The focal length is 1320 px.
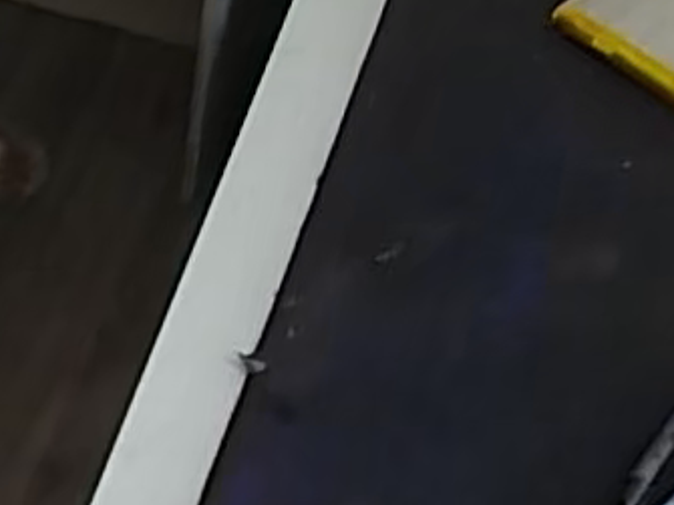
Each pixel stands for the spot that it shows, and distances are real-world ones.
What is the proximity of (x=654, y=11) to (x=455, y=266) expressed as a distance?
108mm

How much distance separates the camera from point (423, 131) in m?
0.329

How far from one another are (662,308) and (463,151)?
5.9 centimetres

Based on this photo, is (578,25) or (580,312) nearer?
(580,312)

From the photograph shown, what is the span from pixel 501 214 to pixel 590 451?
6.3cm

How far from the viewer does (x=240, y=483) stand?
26.9 centimetres

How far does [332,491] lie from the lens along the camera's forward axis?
0.270 m

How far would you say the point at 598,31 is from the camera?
1.182 feet

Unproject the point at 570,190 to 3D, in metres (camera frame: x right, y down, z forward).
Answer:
(0.055, -0.015, 0.321)

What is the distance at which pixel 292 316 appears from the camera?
293 millimetres

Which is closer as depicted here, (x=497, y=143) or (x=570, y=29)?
(x=497, y=143)

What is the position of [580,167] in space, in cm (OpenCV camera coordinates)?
(5.8, -2.0, 32.6)

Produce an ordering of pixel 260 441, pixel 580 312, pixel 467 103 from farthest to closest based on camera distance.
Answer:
1. pixel 467 103
2. pixel 580 312
3. pixel 260 441

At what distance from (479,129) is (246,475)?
0.112 metres

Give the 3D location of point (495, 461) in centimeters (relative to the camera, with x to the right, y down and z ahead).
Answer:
(3.2, 4.3, 27.5)

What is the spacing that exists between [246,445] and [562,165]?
0.356 feet

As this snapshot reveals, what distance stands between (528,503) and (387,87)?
11.5 centimetres

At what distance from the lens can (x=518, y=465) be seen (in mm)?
276

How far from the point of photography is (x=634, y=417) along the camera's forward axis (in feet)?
0.939

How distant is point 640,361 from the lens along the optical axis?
29.5 centimetres

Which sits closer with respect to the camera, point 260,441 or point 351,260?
point 260,441

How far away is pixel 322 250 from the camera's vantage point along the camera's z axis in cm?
30.5

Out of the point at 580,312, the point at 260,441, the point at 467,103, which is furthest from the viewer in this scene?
the point at 467,103
